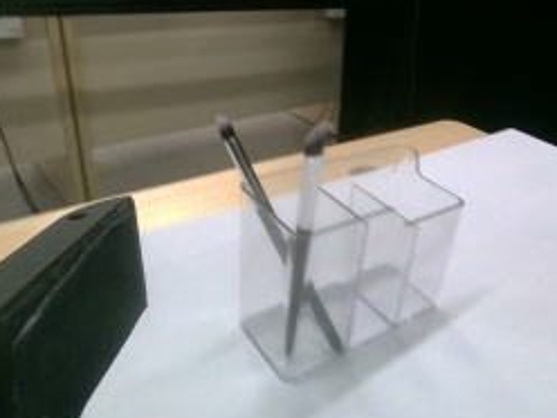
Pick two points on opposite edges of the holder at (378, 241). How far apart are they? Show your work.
Actual size ≈ 14.4 cm
Opposite edges: (242, 296), (445, 191)
Size in the image = √((445 - 242)² + (296 - 191)²) = 229 px
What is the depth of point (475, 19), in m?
1.322
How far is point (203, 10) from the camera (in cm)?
105.3
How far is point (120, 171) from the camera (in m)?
1.717
